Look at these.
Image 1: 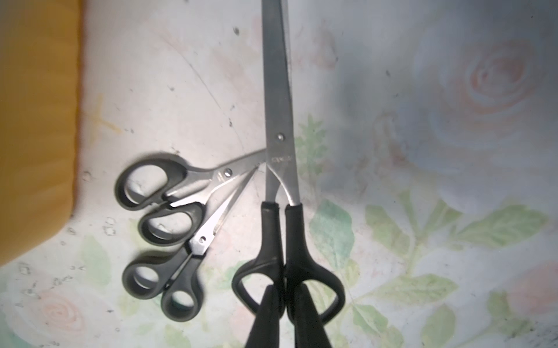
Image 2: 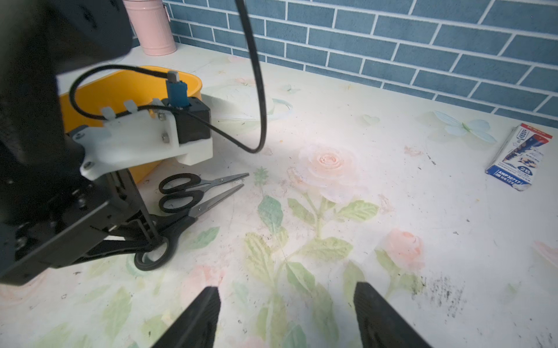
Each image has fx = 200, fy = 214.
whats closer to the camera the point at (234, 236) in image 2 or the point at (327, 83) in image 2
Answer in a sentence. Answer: Comparing the point at (234, 236) in image 2 with the point at (327, 83) in image 2, the nearer to the camera is the point at (234, 236) in image 2.
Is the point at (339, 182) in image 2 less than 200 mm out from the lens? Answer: no
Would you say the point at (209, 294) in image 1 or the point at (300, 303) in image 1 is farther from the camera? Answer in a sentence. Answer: Between the point at (209, 294) in image 1 and the point at (300, 303) in image 1, the more distant from the lens is the point at (209, 294) in image 1.
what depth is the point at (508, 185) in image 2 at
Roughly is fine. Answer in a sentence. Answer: The range from the camera to the point at (508, 185) in image 2 is 301 mm.
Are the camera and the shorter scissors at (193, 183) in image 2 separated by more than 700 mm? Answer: no
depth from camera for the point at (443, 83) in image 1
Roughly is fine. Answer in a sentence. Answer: The distance between the lens and the point at (443, 83) in image 1 is 113 mm.
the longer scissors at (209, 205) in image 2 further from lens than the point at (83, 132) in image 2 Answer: yes
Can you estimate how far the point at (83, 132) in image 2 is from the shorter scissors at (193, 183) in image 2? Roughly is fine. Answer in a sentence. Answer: The real-world distance between the shorter scissors at (193, 183) in image 2 and the point at (83, 132) in image 2 is approximately 151 mm.
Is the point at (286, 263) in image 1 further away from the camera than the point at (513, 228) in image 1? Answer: no
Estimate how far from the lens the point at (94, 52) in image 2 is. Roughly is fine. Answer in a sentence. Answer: The depth of the point at (94, 52) in image 2 is 79 mm.
